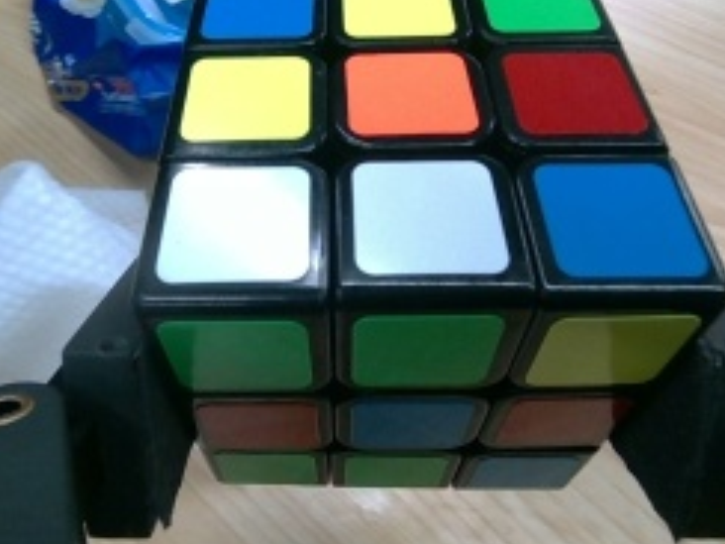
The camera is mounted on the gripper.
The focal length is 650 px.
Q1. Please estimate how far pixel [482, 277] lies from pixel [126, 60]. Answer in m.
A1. Estimated: 0.209 m.

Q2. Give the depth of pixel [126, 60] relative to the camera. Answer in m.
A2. It's roughly 0.232 m from the lens.

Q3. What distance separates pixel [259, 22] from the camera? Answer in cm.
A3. Maybe 8.5 cm.

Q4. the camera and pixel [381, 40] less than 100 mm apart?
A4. Yes.

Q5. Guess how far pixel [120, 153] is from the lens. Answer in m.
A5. I'd say 0.275 m.

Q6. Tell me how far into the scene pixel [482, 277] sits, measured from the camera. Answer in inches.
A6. 2.6 in or so.

